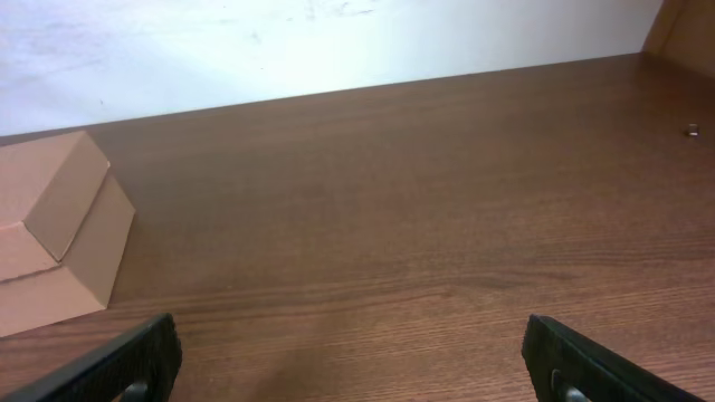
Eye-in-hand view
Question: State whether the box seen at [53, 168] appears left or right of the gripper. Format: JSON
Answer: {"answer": "left"}

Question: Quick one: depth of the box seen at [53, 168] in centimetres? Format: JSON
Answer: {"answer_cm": 28.4}

